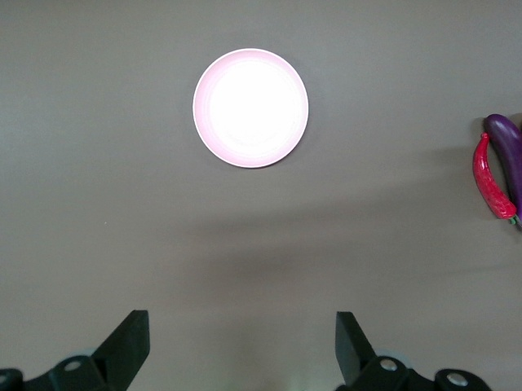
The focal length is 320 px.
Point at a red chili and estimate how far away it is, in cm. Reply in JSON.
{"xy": [499, 203], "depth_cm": 54.6}
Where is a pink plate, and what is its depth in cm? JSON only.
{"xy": [250, 99], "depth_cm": 55.1}
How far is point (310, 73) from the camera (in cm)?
54.9
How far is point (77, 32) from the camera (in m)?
0.55
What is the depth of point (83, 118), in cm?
57.3
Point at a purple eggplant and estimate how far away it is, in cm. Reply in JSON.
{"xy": [504, 133], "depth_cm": 52.6}
